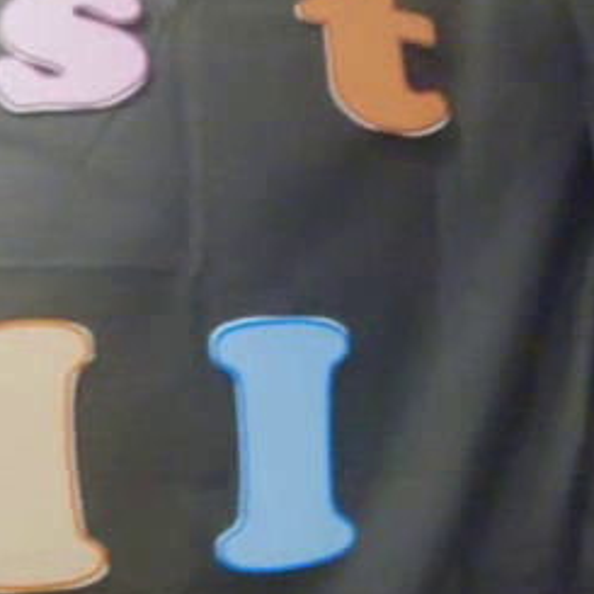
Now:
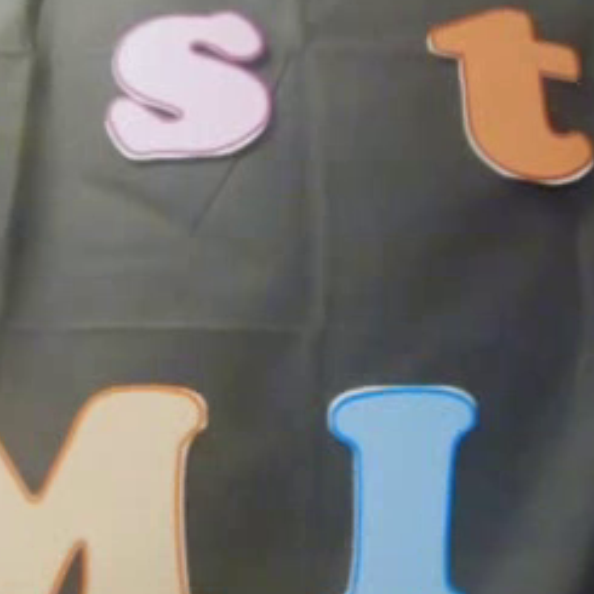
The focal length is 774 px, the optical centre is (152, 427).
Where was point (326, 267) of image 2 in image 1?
[200, 211]
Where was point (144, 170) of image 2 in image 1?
[26, 122]
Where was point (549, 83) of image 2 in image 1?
[408, 48]
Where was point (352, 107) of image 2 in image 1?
[226, 65]
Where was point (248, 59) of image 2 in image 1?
[128, 21]
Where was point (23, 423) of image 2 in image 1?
out of view
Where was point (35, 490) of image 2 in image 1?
out of view
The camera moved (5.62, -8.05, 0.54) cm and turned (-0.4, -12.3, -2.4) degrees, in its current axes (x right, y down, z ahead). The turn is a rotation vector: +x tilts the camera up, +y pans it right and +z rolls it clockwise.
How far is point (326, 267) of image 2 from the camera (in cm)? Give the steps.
Match in image 1: (200, 211)
Lens distortion: too large to triangulate
Depth ≈ 79.8 cm
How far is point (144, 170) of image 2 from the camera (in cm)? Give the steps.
Match in image 1: (26, 122)
Lens distortion: too large to triangulate
Depth ≈ 82.4 cm
